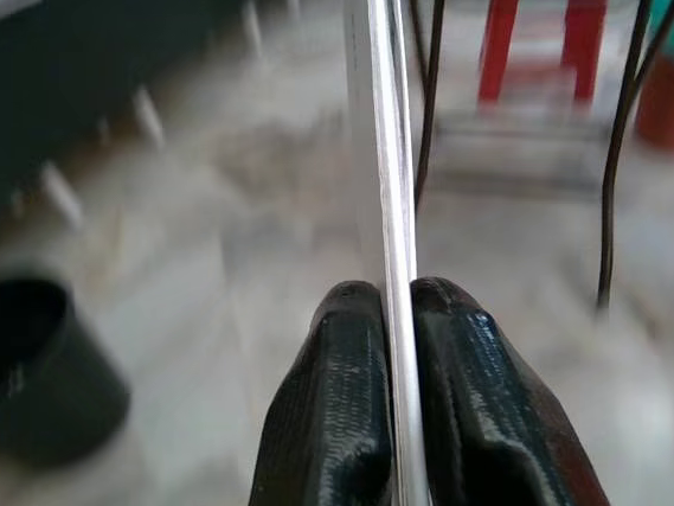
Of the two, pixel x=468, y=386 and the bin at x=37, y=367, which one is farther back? The bin at x=37, y=367.
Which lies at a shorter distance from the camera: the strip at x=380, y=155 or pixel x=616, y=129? The strip at x=380, y=155.
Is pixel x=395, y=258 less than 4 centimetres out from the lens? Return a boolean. False
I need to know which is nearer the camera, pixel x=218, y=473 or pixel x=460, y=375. Pixel x=460, y=375.
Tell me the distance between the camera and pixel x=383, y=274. 8.1 centimetres.
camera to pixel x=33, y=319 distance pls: 92.8 centimetres.
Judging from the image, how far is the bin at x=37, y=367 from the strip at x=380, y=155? 86.6 centimetres.
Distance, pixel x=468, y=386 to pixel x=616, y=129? 98.2 centimetres.
